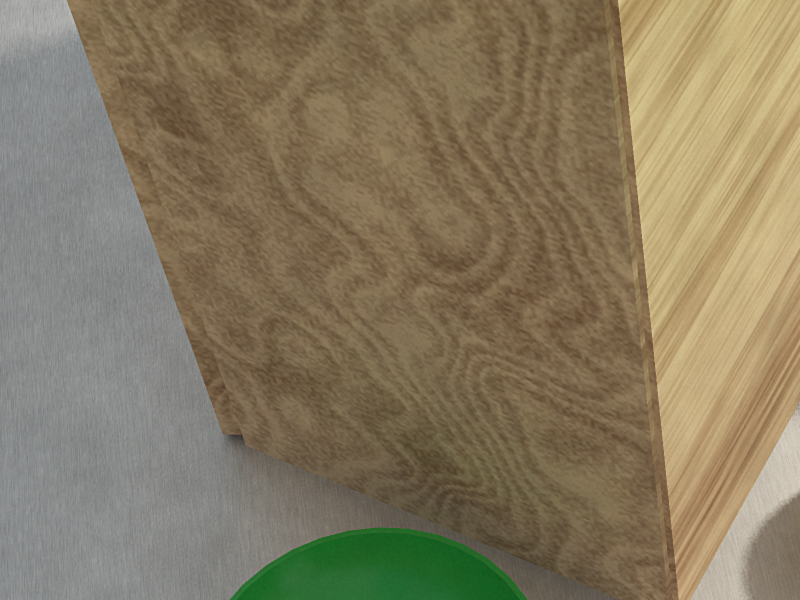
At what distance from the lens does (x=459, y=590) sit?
1130 millimetres

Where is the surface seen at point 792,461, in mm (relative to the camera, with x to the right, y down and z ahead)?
(198, 81, 1172)

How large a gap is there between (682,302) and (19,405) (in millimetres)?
443

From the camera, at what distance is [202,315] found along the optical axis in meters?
1.139

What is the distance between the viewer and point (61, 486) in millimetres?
1229

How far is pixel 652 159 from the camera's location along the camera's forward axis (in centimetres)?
88.3

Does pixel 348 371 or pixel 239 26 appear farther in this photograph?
pixel 348 371

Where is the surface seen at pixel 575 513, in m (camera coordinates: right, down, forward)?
(0.083, 0.100, 1.094)

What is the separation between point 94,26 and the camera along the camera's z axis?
99.1 cm

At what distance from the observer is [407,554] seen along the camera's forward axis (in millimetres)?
1139

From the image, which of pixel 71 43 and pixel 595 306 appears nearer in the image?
pixel 595 306

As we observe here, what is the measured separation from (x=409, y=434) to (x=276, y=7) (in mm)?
285

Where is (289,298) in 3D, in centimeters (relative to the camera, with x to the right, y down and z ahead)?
(-5.1, -0.1, 107.9)

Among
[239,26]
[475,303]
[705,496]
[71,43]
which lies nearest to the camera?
[239,26]

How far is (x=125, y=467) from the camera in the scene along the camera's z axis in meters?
1.231

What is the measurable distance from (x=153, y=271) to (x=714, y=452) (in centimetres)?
37.5

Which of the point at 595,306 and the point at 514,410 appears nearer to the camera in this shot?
the point at 595,306

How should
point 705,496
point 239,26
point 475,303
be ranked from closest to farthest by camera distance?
point 239,26
point 475,303
point 705,496

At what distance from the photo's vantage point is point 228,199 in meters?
1.039

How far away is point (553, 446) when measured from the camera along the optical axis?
3.464 feet

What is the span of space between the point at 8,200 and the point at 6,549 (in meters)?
0.244

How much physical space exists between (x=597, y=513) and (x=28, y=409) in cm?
34.8

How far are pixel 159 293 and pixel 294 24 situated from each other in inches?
16.46
